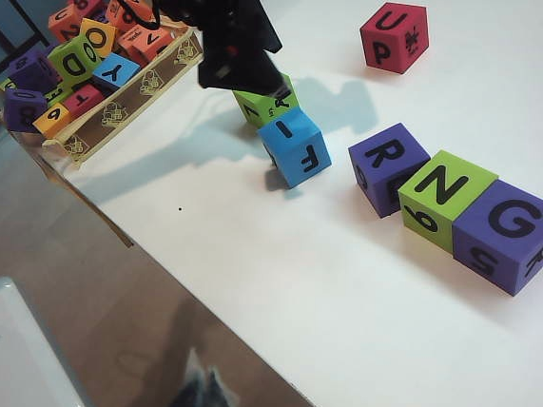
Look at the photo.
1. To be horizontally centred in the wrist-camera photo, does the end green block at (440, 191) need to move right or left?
left
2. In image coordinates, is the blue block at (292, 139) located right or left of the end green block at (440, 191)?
left
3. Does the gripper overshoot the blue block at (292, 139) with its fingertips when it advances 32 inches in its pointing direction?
yes
